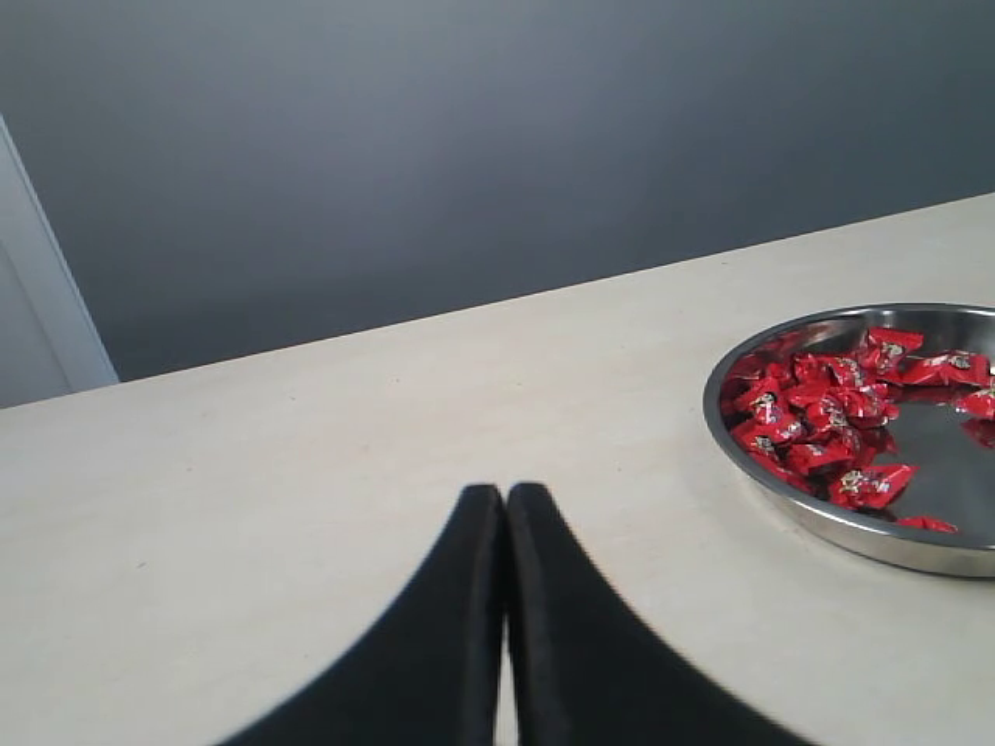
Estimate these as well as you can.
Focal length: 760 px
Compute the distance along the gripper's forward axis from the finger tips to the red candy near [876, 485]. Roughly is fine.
About 251 mm.

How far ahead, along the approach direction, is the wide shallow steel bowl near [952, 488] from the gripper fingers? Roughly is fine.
About 258 mm.

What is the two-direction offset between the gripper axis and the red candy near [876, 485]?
Right: 198 mm, down: 142 mm.

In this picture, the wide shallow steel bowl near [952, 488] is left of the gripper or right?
Right.

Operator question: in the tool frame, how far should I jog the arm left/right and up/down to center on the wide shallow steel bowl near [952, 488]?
Right: 243 mm, down: 148 mm.

